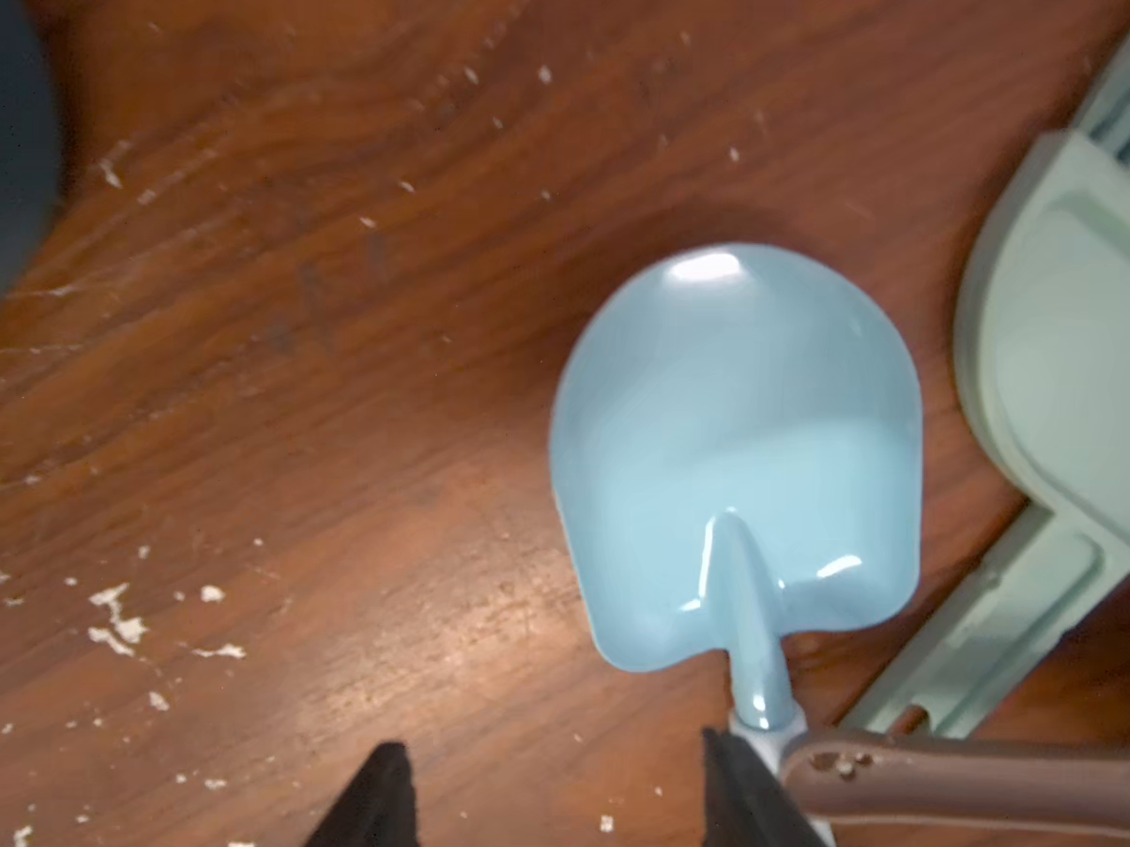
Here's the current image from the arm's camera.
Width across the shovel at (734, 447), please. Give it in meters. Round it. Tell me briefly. 0.09 m, roughly.
